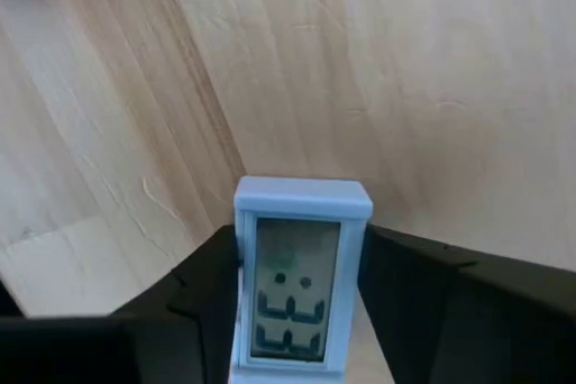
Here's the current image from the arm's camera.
### From this photo, how wide is the small display?
Options: 4.4 centimeters | 1.0 centimeters | 2.1 centimeters
2.1 centimeters

